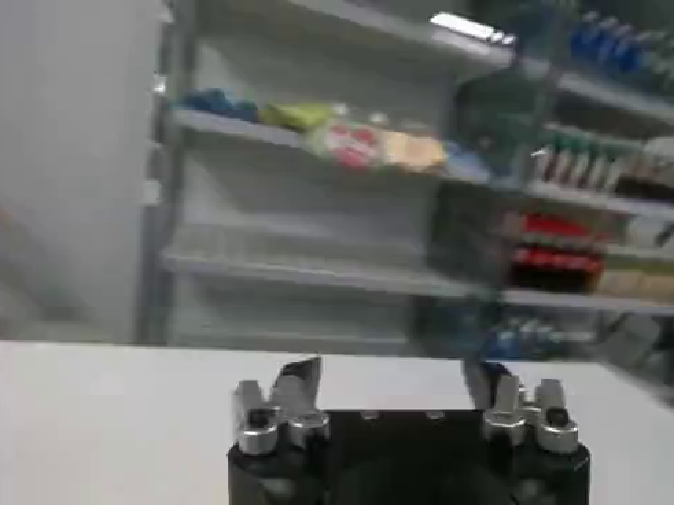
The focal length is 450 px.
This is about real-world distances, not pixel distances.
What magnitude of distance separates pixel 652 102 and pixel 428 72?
0.754 meters

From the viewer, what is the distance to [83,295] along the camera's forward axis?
169.1 centimetres

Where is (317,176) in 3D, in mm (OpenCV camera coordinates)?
(-63, -262, 1572)

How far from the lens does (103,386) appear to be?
49.6 cm

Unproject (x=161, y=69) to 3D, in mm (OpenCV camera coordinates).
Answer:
(-365, -383, 972)

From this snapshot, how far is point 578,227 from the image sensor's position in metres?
1.600

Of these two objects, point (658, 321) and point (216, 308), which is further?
point (658, 321)

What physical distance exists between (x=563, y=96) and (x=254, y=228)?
3.617 feet

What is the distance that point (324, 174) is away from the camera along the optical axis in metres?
1.575

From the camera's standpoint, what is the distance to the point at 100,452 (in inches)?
15.88

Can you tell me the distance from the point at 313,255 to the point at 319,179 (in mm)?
303

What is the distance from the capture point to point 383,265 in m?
1.481

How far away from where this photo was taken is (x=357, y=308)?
1.699 m

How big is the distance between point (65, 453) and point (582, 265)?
1.556 m

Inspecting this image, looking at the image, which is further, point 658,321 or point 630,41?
point 658,321

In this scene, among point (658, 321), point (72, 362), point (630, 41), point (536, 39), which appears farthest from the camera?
point (658, 321)

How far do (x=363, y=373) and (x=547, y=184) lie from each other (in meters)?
1.057

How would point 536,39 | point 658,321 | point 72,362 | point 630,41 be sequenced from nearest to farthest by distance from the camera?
point 72,362, point 536,39, point 630,41, point 658,321

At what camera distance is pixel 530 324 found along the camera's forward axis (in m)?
1.558

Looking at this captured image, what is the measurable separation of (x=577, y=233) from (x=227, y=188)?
47.38 inches

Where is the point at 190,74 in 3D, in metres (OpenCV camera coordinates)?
(-0.451, -0.548, 1.431)

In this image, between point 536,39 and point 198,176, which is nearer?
point 536,39

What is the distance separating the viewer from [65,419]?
43.7 cm
